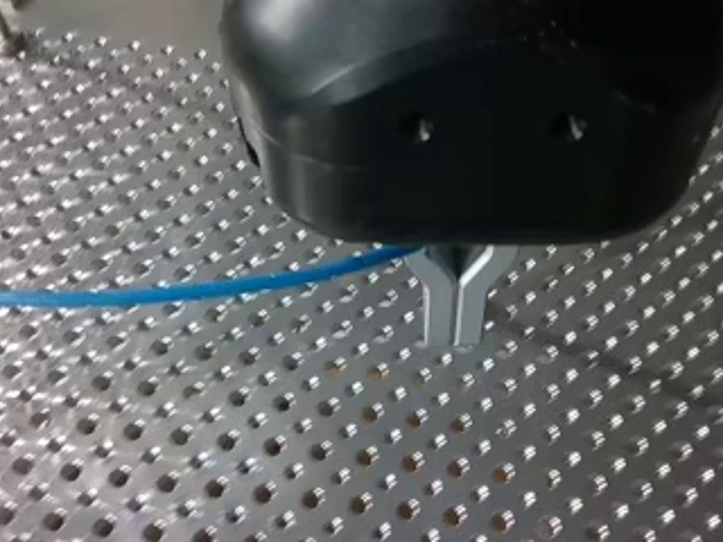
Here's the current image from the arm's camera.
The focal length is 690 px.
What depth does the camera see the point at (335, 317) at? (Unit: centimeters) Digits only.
33.2

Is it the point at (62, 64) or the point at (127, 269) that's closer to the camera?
point at (127, 269)

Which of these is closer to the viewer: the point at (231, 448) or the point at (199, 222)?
point at (231, 448)

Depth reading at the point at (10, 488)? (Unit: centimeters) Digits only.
28.7

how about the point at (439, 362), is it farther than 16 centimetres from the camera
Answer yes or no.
yes

